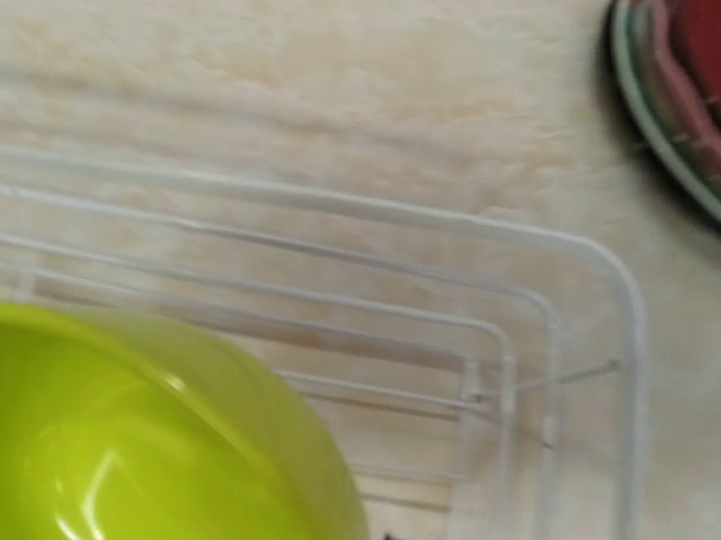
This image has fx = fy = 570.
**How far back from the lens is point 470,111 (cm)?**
30.9 centimeters

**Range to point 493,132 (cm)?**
30.6 centimeters

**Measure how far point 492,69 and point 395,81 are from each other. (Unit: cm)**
6.1 centimeters

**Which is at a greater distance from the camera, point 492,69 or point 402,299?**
point 492,69

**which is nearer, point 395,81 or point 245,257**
point 245,257

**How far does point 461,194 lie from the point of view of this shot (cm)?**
29.0 centimeters

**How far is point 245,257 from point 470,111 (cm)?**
14.8 centimeters

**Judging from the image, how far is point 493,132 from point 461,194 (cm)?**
4.6 centimeters

